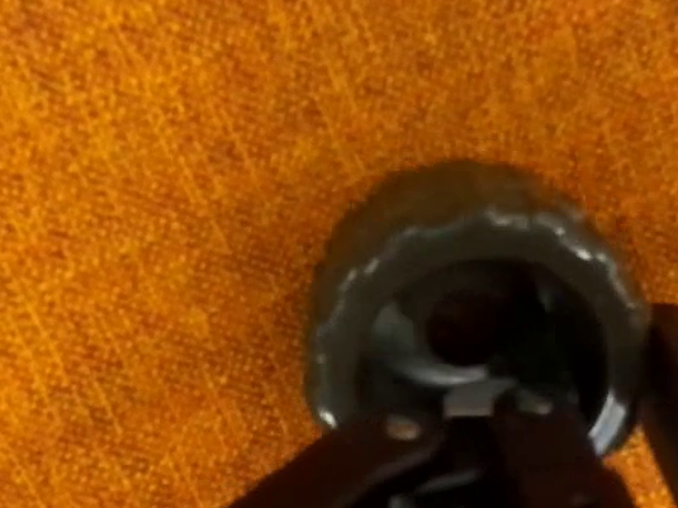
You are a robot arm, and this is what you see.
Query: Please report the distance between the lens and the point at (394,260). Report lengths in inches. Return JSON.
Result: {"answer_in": 5.6}
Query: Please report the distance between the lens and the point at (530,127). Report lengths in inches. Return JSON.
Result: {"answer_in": 6.3}
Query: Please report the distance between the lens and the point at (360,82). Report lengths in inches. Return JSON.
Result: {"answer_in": 6.3}
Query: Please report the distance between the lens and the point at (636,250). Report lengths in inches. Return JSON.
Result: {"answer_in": 6.5}
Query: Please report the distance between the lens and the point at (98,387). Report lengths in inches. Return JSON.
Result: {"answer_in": 6.8}
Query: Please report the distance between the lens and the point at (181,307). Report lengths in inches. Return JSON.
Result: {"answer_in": 6.6}
